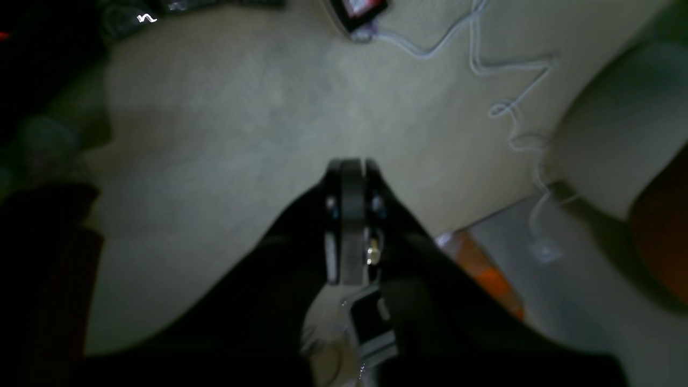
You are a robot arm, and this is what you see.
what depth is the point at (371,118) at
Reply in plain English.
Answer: The depth of the point at (371,118) is 252 mm.
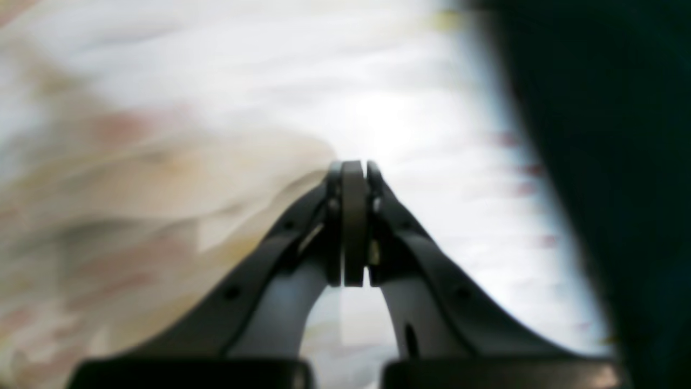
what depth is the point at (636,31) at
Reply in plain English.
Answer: The depth of the point at (636,31) is 146 mm.
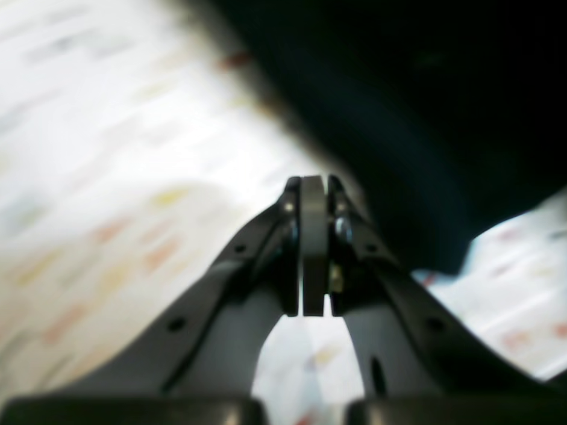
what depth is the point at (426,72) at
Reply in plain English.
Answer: The depth of the point at (426,72) is 163 mm.
